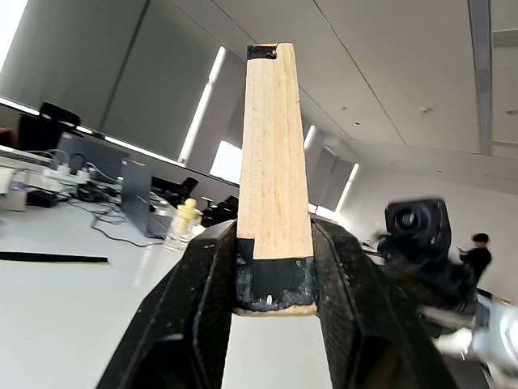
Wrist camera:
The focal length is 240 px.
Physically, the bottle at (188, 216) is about 6.9 inches in length.
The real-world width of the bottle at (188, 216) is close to 2.8 inches.
